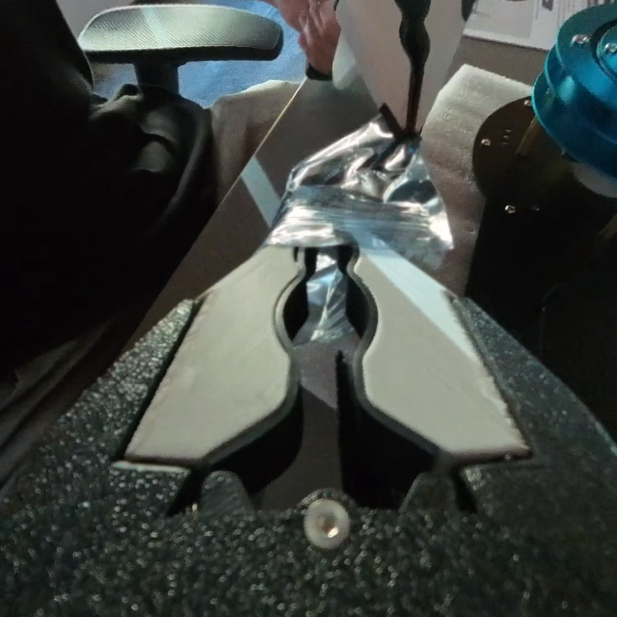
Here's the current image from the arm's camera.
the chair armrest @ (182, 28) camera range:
45.3 cm
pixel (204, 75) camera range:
145.1 cm
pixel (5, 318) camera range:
26.8 cm
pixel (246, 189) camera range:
25.0 cm
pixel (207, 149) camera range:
38.9 cm
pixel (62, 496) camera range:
6.4 cm
